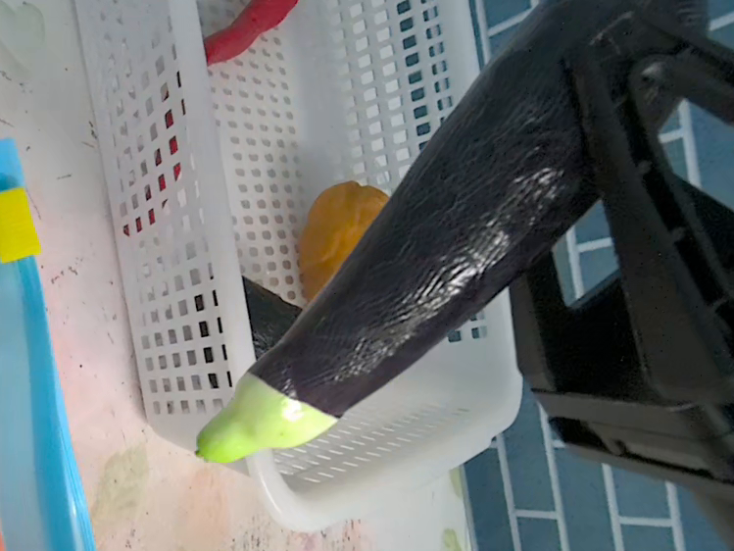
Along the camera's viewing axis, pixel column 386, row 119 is 47 cm out.
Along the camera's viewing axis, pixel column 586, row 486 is 67 cm out.
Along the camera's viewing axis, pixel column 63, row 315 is 30 cm out.
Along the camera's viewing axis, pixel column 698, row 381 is 15 cm out.
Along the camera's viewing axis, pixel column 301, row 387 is 18 cm out.
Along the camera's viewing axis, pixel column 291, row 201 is 45 cm out.
